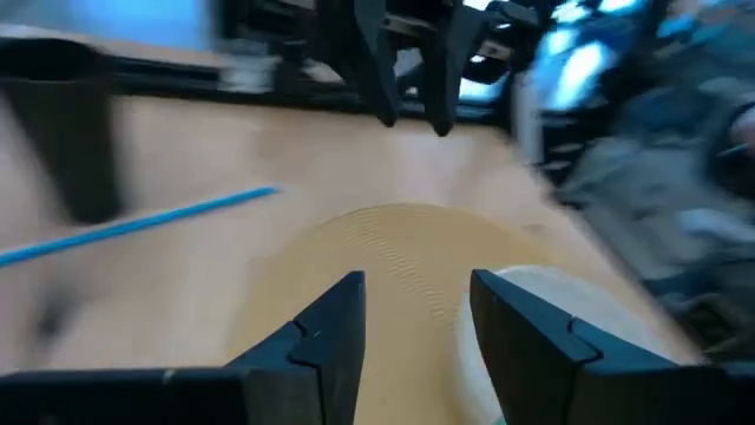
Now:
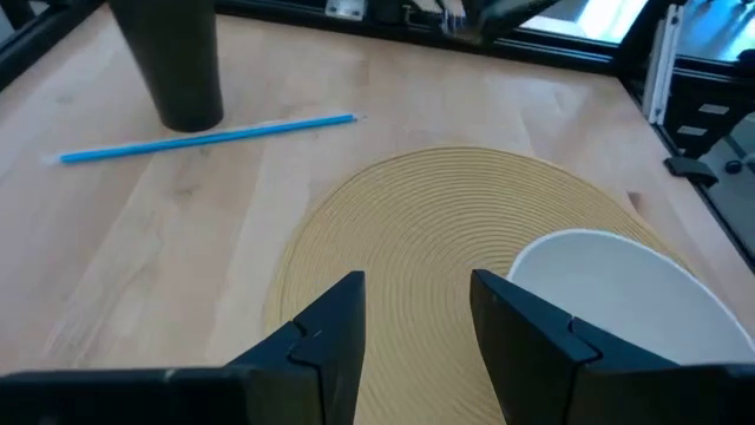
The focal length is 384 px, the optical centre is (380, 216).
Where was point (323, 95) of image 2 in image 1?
[236, 169]
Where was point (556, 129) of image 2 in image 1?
[457, 177]
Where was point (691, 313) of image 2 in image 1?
[610, 321]
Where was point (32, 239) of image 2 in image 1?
out of view
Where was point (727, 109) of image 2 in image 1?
[578, 146]
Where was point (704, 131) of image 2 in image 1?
[564, 165]
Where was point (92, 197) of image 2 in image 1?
out of view
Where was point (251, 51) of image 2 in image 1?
[146, 130]
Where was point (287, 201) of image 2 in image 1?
[219, 286]
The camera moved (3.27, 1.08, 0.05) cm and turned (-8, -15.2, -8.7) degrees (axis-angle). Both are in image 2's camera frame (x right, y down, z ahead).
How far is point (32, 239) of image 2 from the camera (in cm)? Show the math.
Match in image 1: out of view, so can't triangulate
Depth ≈ 27.3 cm
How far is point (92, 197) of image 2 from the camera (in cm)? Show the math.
Match in image 1: out of view, so can't triangulate
Depth ≈ 30.2 cm
